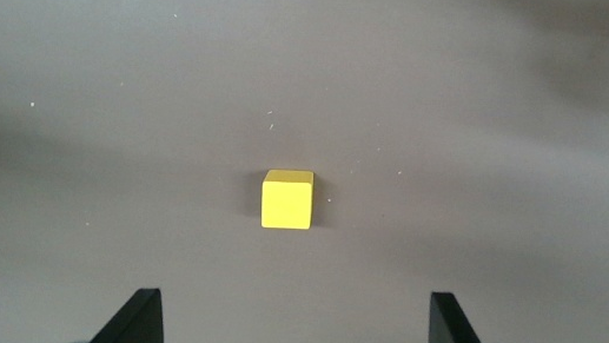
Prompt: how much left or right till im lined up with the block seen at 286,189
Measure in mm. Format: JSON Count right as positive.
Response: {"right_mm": -30}

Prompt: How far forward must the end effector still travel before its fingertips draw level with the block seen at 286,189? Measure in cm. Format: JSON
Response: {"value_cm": 29.5}

